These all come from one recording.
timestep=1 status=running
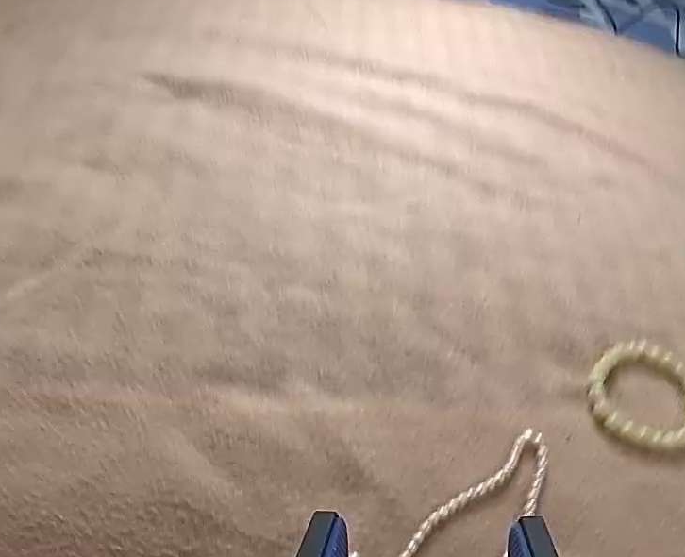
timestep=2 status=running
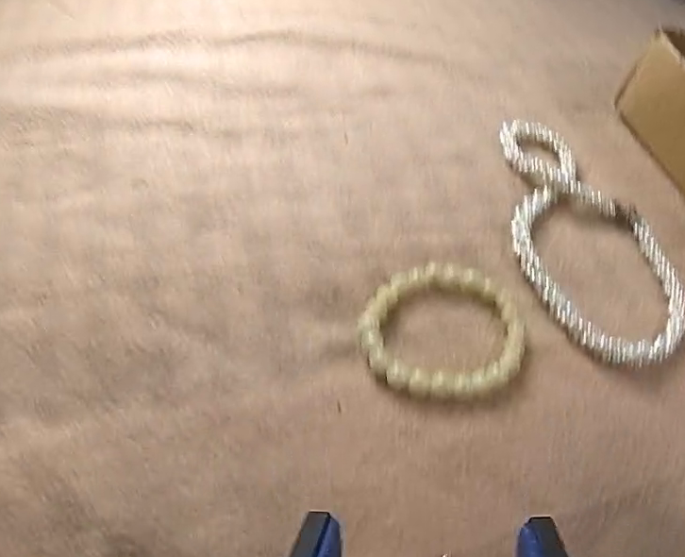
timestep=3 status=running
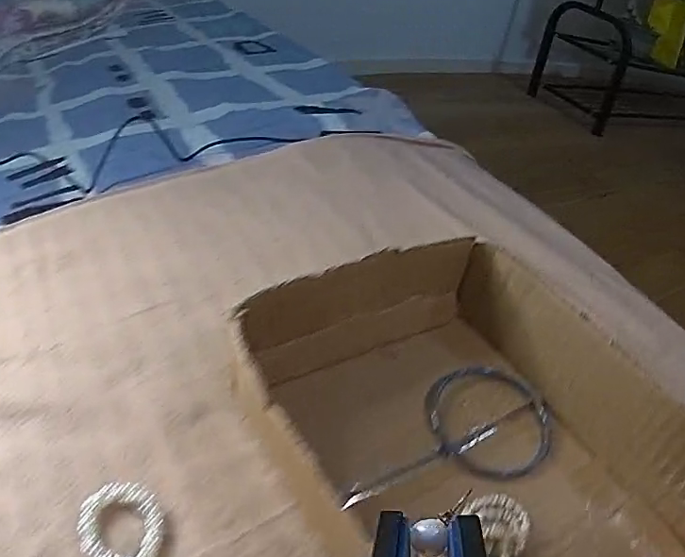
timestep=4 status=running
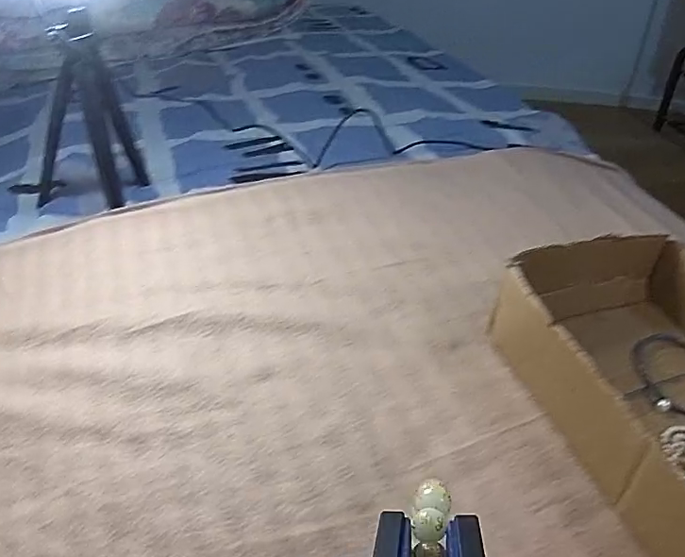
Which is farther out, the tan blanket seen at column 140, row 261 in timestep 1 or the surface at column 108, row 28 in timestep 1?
surface at column 108, row 28 in timestep 1

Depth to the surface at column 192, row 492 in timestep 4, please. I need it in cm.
28.1

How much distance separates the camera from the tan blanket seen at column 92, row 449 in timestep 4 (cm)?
29.9

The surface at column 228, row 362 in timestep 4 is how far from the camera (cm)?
35.6

